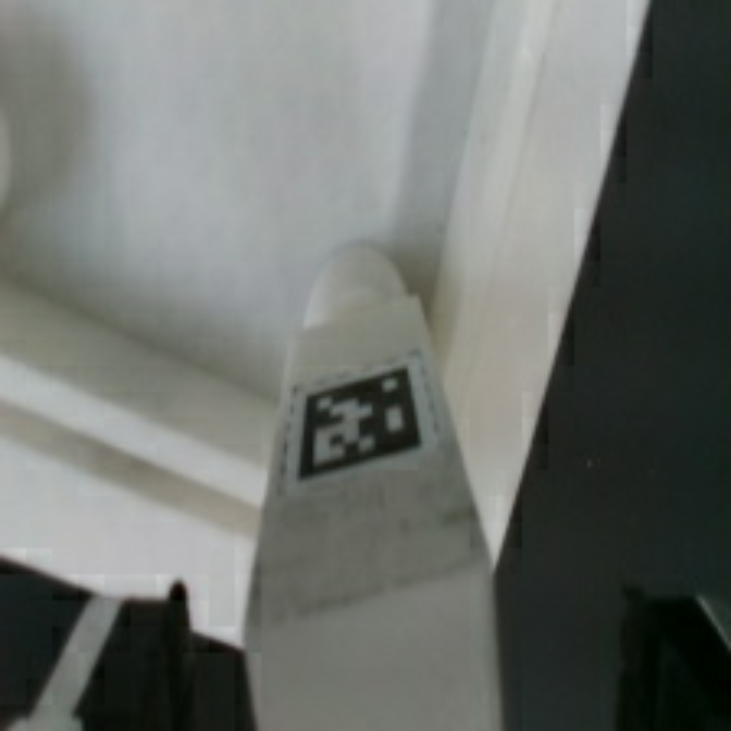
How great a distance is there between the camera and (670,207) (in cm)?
15.7

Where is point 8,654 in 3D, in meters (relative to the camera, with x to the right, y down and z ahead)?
(-0.122, 0.056, 0.173)

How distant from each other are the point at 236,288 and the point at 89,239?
40 millimetres

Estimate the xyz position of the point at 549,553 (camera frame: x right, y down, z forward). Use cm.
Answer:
(6.3, 3.8, 18.1)

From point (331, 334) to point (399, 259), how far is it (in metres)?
0.043

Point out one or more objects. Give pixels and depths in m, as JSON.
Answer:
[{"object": "leg", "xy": [367, 491], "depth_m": 0.074}]

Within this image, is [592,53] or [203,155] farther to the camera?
[203,155]

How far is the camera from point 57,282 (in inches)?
5.65

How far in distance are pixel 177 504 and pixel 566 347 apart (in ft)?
0.388

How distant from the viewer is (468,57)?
0.462 feet

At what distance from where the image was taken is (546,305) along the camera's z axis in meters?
0.130

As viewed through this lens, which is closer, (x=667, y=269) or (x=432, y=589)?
(x=432, y=589)

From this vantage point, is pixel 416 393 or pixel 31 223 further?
pixel 31 223

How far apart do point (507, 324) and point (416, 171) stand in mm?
37

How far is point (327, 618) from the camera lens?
0.200 feet

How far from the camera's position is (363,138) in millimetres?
144

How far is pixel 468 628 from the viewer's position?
0.062 m

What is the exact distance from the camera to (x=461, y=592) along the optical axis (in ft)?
0.201
